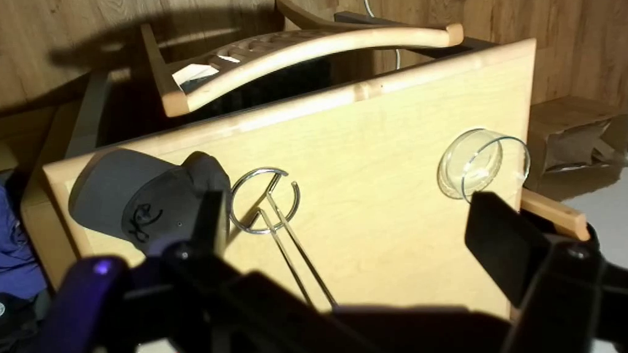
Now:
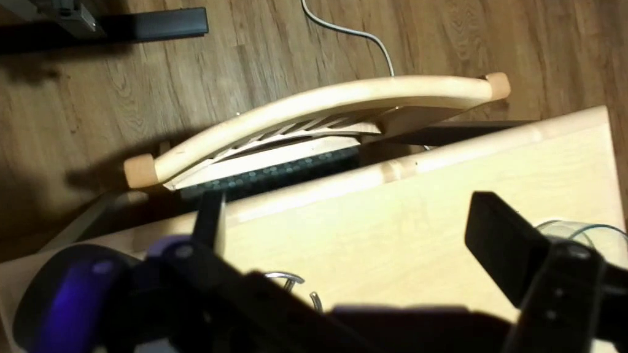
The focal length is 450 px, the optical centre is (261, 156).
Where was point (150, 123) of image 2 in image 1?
[130, 4]
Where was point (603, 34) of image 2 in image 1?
out of view
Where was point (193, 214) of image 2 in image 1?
[205, 126]
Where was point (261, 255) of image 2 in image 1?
[256, 156]
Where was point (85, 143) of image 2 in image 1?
[65, 22]
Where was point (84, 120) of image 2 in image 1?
out of view
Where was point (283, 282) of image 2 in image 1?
[272, 175]
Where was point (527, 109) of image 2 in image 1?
[482, 2]
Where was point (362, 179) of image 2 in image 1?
[338, 98]
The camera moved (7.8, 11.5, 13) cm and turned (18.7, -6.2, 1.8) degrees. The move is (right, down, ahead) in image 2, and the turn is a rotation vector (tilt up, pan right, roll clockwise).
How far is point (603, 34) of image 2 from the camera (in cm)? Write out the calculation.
Same point in image 1: out of view, so can't triangulate
Estimated depth ≈ 166.1 cm
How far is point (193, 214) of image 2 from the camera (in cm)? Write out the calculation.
Same point in image 1: (205, 126)
Lens distortion: small
Without the rotation = (205, 126) rotated by (-18.7, 6.2, -1.8) degrees = (255, 276)
Shift in x = 255 − 193 = 62 px
Pixels from centre = 255 − 261 = -6 px
Depth = (focal length × move right − pixels from centre × move ahead) ÷ shift = (450 × 7.8 − (-6) × 13) ÷ 62 = (3510 − (-78)) ÷ 62 = 3588 ÷ 62 = 57.9 cm
